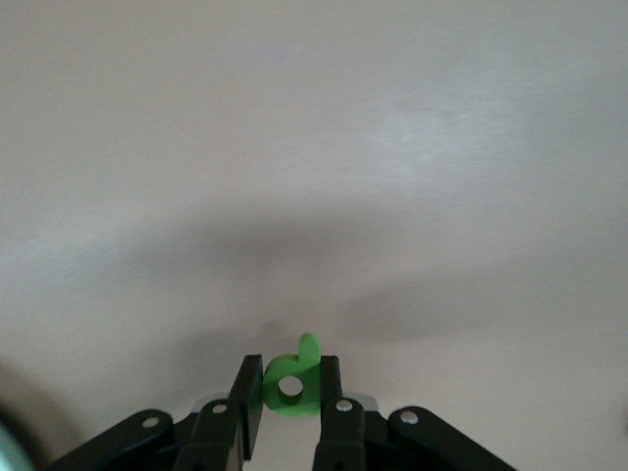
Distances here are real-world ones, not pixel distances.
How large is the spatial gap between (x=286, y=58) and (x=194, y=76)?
0.048 meters

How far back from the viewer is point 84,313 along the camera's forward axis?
8.39 inches

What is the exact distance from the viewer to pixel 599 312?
0.197 metres

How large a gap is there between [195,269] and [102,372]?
84 mm

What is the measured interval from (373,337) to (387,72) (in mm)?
137

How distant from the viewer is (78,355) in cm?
21.7

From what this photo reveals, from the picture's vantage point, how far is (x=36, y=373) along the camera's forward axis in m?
0.220

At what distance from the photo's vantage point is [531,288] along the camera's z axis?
0.197m

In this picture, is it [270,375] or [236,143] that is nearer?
[270,375]

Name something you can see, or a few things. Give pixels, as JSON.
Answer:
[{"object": "green letter", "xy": [291, 379]}]

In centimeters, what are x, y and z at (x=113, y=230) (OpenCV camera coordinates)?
(-11.1, -0.4, 20.6)

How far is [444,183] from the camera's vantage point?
19.3cm

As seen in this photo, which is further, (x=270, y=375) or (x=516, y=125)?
(x=516, y=125)

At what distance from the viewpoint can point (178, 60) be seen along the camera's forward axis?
19.3 centimetres

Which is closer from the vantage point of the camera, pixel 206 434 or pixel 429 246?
pixel 206 434

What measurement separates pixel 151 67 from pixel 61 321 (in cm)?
15.0

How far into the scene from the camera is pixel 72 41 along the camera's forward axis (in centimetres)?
19.6

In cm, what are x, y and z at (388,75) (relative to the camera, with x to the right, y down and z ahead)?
(3.6, -8.1, 18.8)
